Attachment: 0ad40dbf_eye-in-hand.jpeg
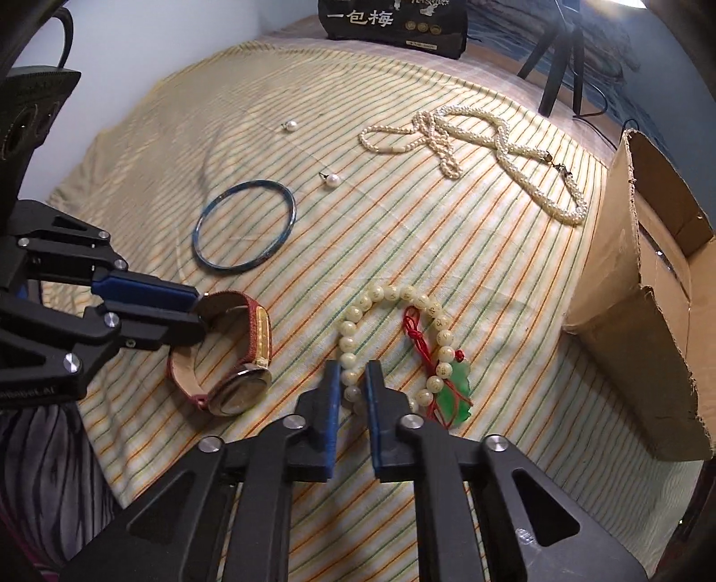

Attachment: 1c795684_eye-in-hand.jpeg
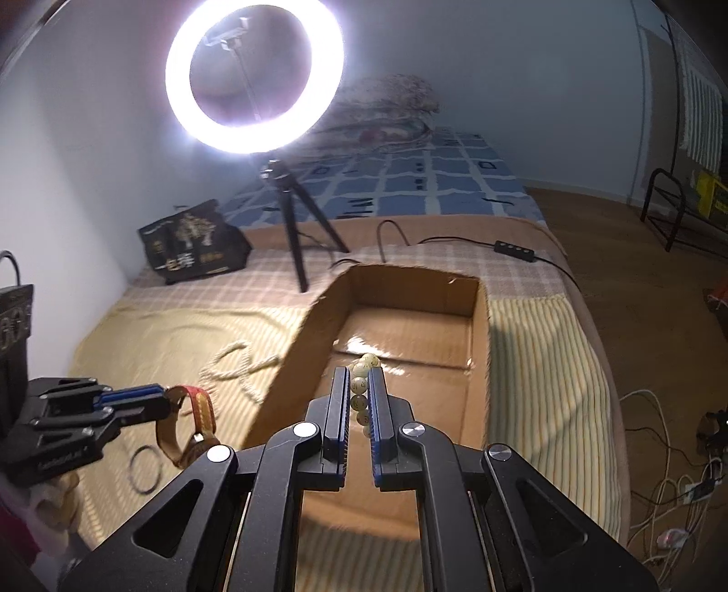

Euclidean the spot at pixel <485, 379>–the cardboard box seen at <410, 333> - 13 cm
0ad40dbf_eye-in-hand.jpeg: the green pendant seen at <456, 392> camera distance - 11 cm
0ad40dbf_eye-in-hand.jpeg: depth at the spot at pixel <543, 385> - 11 cm
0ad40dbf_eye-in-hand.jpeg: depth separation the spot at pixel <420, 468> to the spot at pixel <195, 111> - 16 cm
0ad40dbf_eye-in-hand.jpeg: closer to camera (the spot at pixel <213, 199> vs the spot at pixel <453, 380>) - the spot at pixel <453, 380>
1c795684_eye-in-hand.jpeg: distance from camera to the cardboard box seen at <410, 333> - 32 cm
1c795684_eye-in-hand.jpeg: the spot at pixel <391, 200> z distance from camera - 64 cm
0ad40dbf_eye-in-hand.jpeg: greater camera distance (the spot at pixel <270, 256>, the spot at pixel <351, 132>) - the spot at pixel <351, 132>
